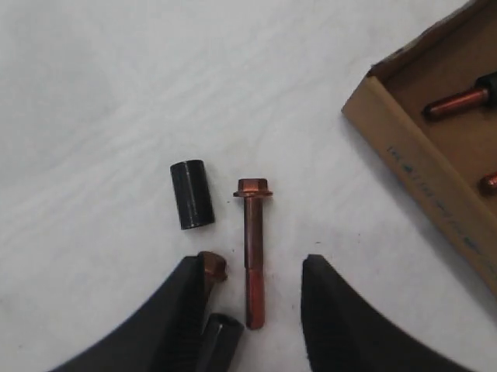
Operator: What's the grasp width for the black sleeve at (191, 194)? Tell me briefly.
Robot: Looks like 1.7cm.
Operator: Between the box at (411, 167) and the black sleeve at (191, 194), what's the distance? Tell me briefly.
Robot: 10.5cm
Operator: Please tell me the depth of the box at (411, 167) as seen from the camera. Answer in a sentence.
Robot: The box at (411, 167) sits about 17.1cm away.
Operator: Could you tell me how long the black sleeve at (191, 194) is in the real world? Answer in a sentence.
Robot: It's about 3.4cm long.
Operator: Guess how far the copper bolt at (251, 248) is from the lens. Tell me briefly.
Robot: Close to 19.3cm.
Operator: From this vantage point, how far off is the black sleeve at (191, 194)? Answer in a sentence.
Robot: It's about 19.1cm away.
